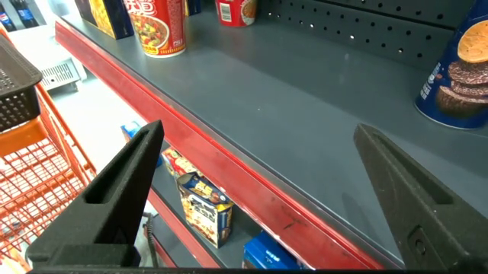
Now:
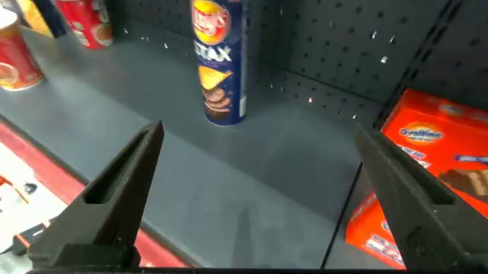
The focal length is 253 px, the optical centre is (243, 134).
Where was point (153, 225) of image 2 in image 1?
hidden
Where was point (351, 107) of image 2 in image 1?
out of view
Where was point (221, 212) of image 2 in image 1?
out of view
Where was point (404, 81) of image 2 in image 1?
out of view
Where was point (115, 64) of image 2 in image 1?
[259, 43]
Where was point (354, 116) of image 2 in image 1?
out of view
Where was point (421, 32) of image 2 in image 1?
out of view
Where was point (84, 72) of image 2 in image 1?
[227, 47]
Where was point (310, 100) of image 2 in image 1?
out of view
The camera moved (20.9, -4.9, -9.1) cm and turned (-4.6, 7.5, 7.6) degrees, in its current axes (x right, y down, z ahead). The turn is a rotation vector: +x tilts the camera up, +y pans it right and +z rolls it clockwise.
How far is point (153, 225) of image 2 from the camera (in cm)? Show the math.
Same point in image 1: hidden, so can't triangulate
Depth by eye ≈ 29.2 cm
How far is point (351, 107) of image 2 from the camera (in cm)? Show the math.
Same point in image 1: out of view, so can't triangulate
Depth by eye ≈ 39.2 cm
